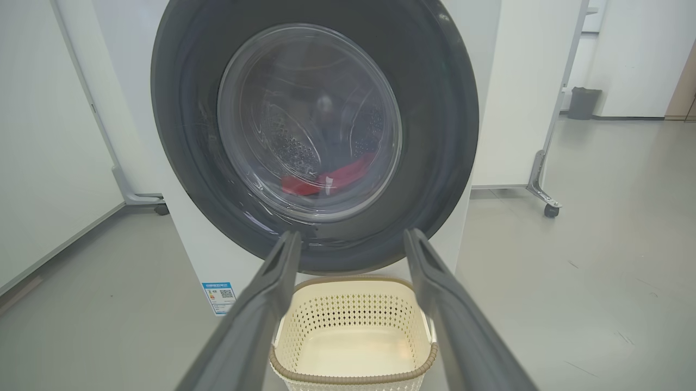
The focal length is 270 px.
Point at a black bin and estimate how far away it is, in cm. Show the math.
Position in the image: (585, 96)
Opposite edges: (581, 119), (587, 89)
Size in pixels = √((587 - 581)² + (119 - 89)²) = 31 px
Real size ≈ 25.5 cm
Depth = focal length · real size / size in pixels = 270 · 25.5 / 31 = 222.1 cm
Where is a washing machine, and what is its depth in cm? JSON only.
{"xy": [274, 172], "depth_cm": 48.9}
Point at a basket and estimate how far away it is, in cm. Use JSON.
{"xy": [356, 345], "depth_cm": 55.2}
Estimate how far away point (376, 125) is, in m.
0.43
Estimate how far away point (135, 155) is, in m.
0.92
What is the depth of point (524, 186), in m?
1.13
